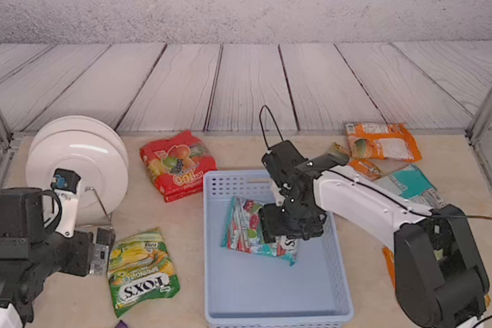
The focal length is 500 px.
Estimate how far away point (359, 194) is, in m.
0.678
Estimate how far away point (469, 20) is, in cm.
103.4
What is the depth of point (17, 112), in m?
1.225
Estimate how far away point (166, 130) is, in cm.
127.1
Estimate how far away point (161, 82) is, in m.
1.157
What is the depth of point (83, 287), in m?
0.968
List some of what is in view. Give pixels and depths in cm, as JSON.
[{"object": "teal white candy bag", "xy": [410, 181], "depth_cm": 111.6}, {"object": "green yellow Fox's candy bag", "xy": [143, 270], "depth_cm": 97.1}, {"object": "white plate stack", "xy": [95, 149], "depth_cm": 96.6}, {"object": "orange candy bag", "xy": [368, 142], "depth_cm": 118.9}]
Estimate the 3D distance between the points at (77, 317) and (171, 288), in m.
0.183
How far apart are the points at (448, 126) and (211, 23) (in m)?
0.674
